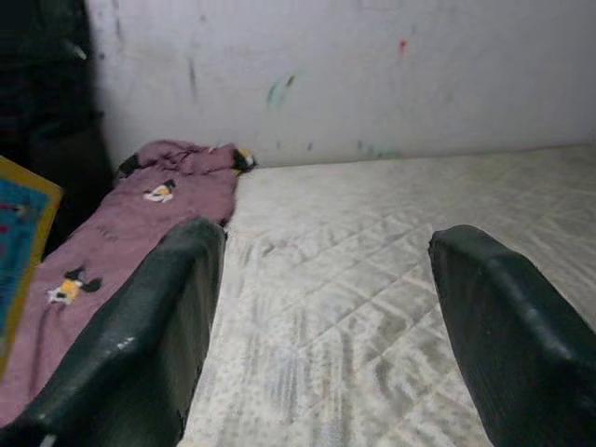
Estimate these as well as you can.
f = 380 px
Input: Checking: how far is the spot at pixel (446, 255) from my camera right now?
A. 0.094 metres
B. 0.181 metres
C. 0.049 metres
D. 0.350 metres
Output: A. 0.094 metres
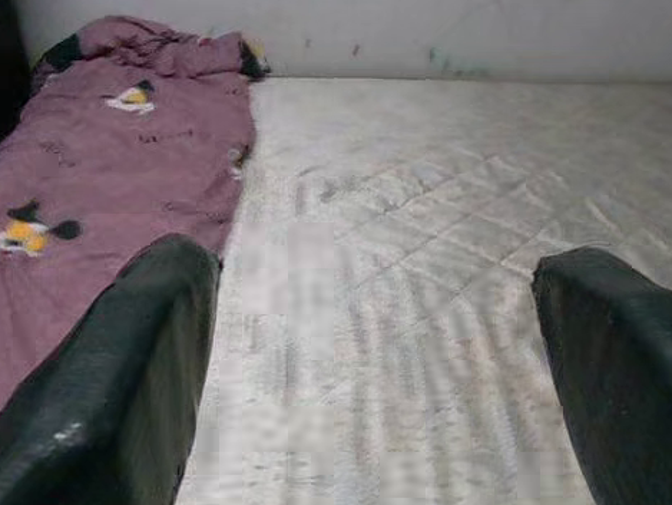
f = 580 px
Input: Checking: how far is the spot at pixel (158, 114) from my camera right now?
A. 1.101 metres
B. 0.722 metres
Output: A. 1.101 metres
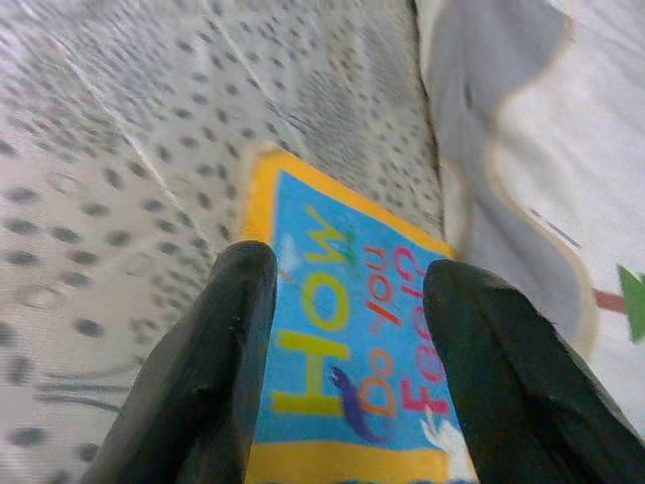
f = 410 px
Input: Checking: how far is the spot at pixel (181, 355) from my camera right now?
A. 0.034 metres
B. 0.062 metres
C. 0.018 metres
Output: B. 0.062 metres
